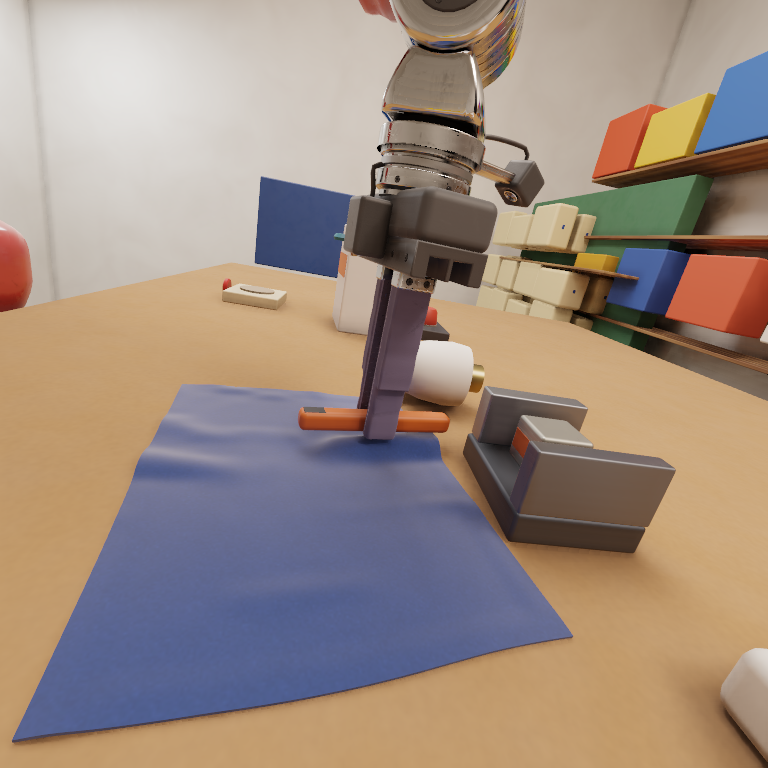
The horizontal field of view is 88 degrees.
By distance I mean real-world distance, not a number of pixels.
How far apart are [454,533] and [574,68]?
3.268 m

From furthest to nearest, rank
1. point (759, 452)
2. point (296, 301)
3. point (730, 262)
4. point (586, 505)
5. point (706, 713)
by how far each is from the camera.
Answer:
point (730, 262)
point (296, 301)
point (759, 452)
point (586, 505)
point (706, 713)

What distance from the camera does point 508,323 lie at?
3.989 ft

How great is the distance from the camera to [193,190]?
2.565 metres

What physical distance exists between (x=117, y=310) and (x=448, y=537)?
22.61 inches

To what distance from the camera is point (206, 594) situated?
177mm

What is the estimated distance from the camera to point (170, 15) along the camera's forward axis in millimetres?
2254

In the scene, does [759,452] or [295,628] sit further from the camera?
[759,452]

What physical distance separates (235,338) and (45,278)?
2.957 m

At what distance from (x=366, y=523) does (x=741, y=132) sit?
1627 mm

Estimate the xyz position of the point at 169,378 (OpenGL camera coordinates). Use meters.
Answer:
(-0.209, 0.005, -0.387)

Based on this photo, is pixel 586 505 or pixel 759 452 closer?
pixel 586 505

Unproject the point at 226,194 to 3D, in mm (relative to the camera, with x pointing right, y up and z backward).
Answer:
(-1026, 1234, -2587)

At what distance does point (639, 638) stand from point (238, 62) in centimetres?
312.1

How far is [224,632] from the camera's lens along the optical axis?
162 mm

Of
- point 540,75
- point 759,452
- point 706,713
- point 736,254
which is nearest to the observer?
point 706,713

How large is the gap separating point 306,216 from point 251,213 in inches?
56.32

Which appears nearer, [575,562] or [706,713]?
[706,713]

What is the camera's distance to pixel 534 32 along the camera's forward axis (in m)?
2.413

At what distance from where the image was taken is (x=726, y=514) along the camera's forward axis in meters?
0.335

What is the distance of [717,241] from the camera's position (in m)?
1.215

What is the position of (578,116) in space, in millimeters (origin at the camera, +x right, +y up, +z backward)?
(1267, 1743, -2588)

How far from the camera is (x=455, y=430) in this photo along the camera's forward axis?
1.296ft
